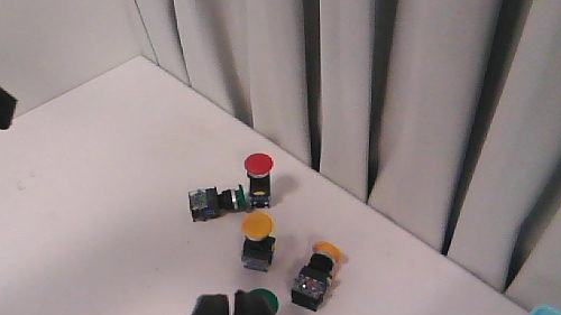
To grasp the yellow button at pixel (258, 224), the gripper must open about 36 mm.
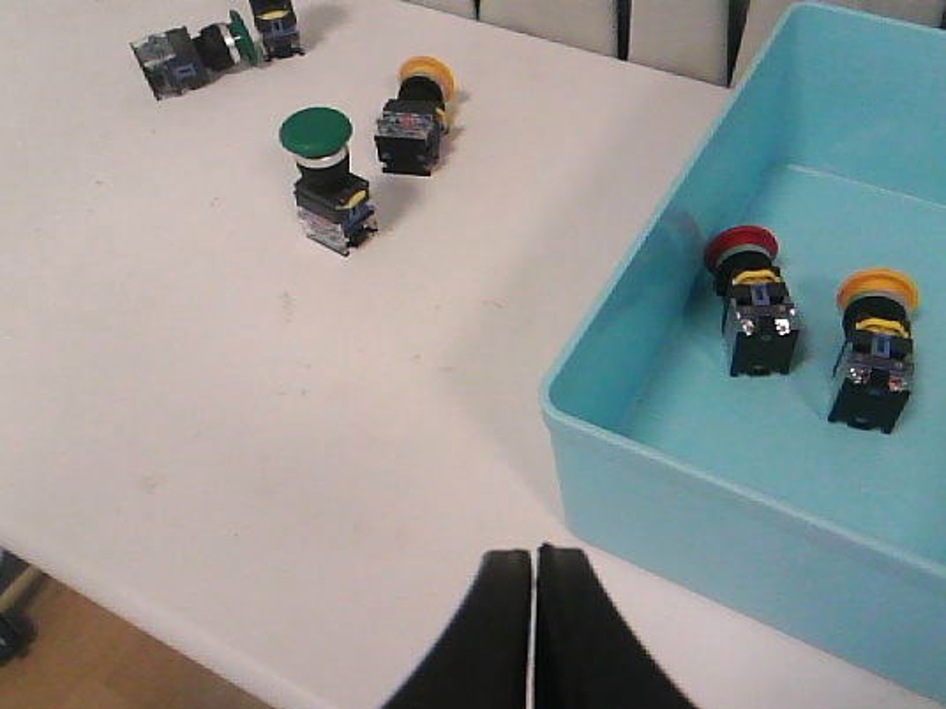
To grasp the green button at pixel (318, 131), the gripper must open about 37 mm.
